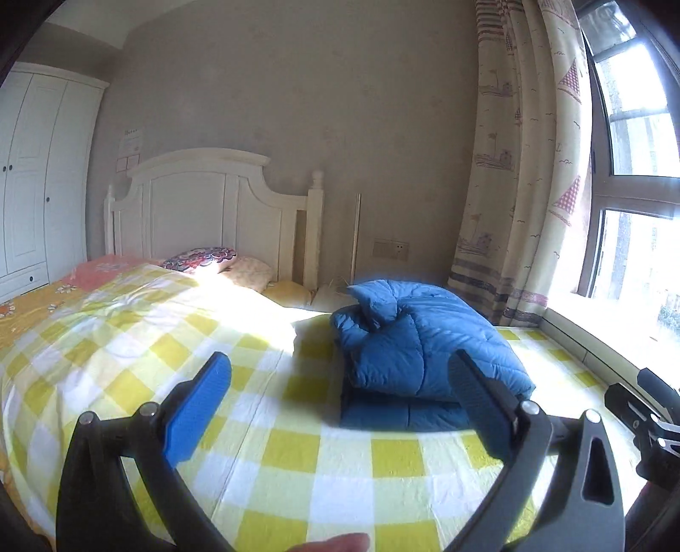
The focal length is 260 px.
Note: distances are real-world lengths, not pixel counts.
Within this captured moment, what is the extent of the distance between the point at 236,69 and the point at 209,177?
676mm

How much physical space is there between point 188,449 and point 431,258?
132.9cm

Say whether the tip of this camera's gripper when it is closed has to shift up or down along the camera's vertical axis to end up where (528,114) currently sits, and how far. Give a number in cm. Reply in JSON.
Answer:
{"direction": "up", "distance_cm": 60.1}

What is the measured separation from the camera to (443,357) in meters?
0.27

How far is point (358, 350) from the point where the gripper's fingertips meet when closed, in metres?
0.15

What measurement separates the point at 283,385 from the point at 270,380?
0.070 ft

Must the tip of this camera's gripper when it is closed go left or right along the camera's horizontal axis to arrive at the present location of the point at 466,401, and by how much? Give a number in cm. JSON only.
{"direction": "right", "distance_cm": 5.1}

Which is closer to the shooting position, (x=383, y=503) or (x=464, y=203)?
(x=383, y=503)

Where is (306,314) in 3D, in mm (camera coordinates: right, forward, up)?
(-72, 586, -77)

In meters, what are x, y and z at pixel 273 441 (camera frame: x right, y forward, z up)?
(-0.073, 0.252, -0.182)

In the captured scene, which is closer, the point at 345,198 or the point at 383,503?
the point at 383,503

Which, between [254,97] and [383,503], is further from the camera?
[254,97]

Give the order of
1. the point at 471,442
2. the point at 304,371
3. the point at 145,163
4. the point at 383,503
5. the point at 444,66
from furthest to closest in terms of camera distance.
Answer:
the point at 145,163
the point at 444,66
the point at 304,371
the point at 471,442
the point at 383,503

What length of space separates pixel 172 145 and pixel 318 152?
2.926 feet

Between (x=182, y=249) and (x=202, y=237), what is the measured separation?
160mm

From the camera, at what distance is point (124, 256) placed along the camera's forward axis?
4.315 ft

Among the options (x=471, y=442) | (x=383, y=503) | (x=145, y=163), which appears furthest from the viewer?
(x=145, y=163)

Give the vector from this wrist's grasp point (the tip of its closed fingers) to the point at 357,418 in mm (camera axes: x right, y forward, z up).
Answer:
(23, 148, -127)

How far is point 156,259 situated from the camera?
130.8 cm

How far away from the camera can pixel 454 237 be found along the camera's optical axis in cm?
123.8

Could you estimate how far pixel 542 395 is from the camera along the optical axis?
31.4cm

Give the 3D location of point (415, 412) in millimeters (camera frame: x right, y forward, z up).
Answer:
(92, 276, -158)

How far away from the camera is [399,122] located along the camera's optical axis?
1105mm

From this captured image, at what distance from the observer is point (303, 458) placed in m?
0.23

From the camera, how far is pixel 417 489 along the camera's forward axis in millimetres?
199

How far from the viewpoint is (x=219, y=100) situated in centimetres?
110.4

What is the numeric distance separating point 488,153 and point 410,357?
103.2cm
